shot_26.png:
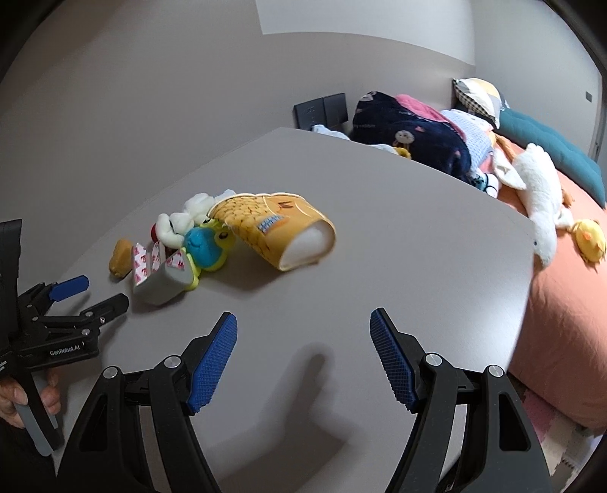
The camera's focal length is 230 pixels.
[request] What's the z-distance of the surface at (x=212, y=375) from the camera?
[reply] approx. 0.080 metres
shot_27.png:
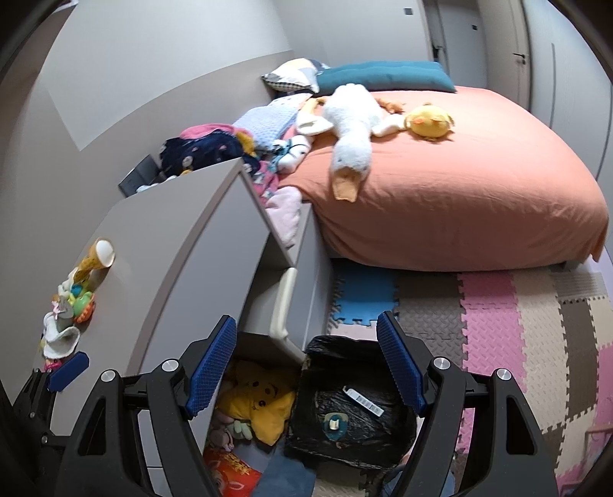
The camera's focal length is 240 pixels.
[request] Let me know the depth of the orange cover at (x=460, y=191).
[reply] approx. 0.621 metres
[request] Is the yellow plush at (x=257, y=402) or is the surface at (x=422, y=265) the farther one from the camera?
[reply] the surface at (x=422, y=265)
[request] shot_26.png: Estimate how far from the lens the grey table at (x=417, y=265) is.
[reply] approx. 0.176 metres
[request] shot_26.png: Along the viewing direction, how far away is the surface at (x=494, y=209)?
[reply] approx. 0.204 metres
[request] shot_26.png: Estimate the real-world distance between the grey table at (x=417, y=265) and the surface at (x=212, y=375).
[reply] approx. 0.167 metres
